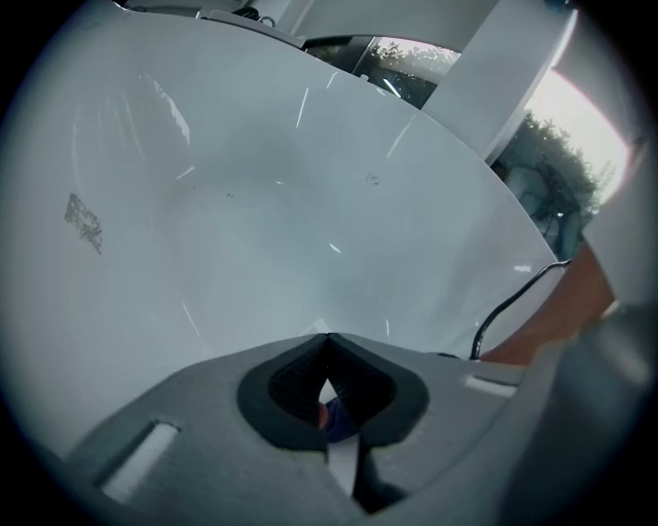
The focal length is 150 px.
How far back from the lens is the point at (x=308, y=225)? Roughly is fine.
46 centimetres
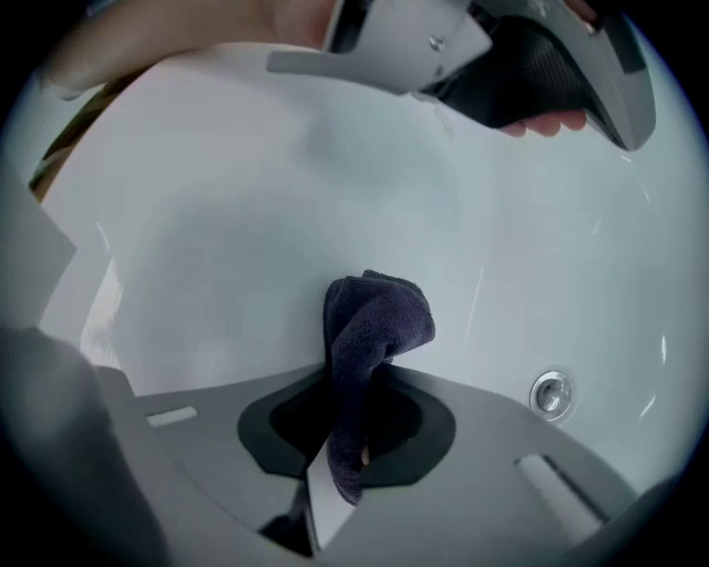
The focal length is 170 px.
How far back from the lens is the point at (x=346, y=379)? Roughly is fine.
8 centimetres
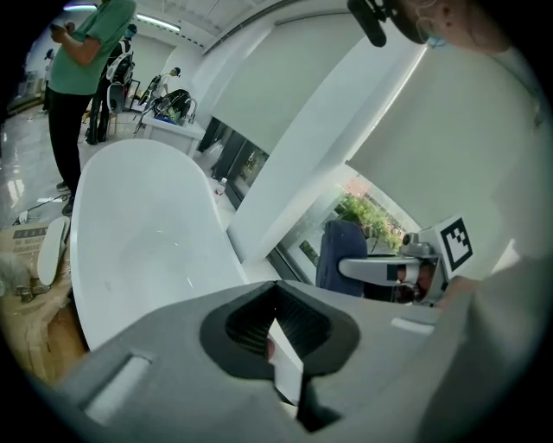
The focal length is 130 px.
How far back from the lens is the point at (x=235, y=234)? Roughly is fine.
65 centimetres
